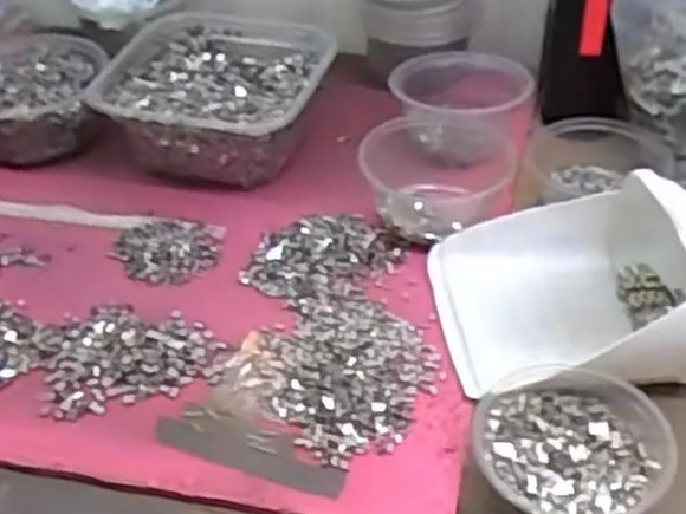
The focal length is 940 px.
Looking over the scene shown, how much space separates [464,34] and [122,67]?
286 mm

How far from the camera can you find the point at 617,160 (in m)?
0.738

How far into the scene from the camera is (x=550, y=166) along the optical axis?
779mm

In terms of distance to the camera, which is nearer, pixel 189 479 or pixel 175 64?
pixel 189 479

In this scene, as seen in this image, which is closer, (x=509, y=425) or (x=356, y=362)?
(x=509, y=425)

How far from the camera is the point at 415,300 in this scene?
2.148 feet

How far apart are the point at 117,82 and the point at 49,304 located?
205 millimetres

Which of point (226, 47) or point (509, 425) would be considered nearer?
point (509, 425)

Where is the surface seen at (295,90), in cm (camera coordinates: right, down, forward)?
(-3.9, -13.5, 76.5)

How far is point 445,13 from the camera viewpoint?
30.66 inches

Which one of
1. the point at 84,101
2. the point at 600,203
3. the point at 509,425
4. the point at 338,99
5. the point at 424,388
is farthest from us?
the point at 338,99

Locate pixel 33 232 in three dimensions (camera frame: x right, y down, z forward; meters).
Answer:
(-0.236, -0.019, 0.721)

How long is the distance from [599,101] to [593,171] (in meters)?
0.145

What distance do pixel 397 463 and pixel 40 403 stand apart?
227 mm

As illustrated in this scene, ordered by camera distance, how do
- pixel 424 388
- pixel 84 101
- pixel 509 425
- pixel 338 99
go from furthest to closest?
pixel 338 99 > pixel 84 101 > pixel 424 388 > pixel 509 425

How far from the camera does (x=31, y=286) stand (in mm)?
675

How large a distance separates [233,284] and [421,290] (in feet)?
0.439

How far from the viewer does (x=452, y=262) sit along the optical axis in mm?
662

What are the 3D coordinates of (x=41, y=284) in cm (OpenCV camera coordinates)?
(-21.6, 2.0, 67.7)

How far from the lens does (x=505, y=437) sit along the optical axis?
0.530 metres

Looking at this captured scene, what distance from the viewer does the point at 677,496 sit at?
539mm

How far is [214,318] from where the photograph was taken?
643mm

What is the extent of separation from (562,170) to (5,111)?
0.447 m
